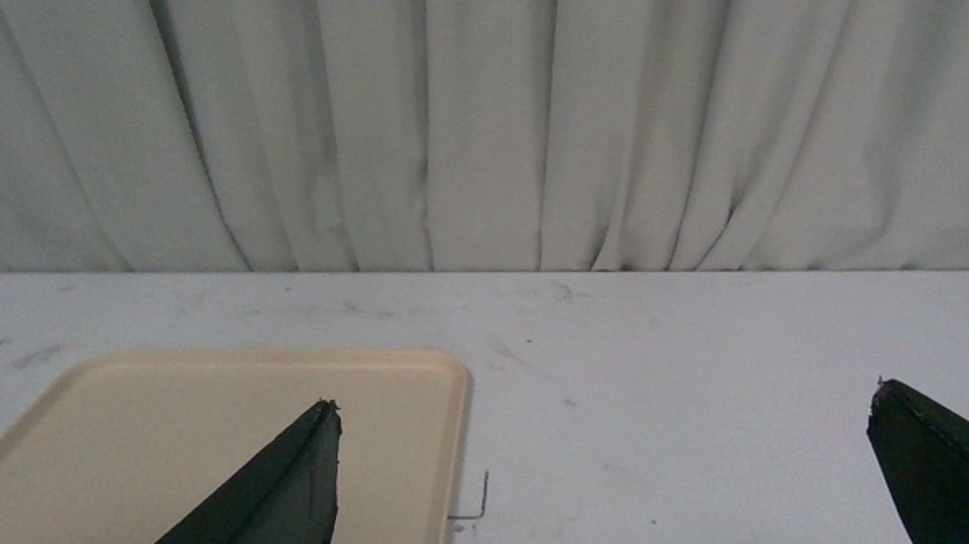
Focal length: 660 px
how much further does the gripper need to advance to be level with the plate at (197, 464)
about 22.5 cm

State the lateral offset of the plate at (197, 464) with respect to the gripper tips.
left by 22.4 cm

